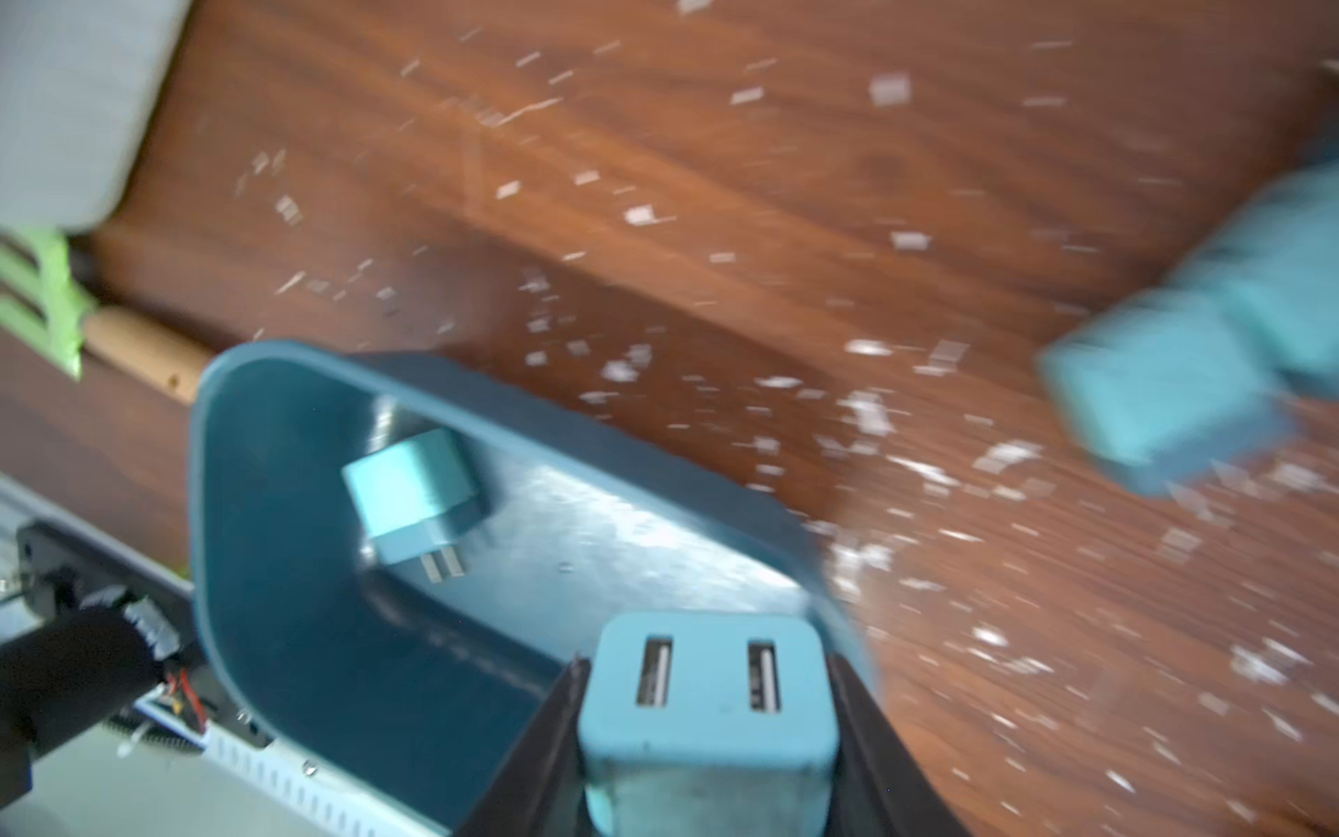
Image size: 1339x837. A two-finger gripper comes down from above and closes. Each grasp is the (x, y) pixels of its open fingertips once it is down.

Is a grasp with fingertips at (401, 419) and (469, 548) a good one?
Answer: Yes

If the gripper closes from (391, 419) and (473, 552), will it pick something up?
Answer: Yes

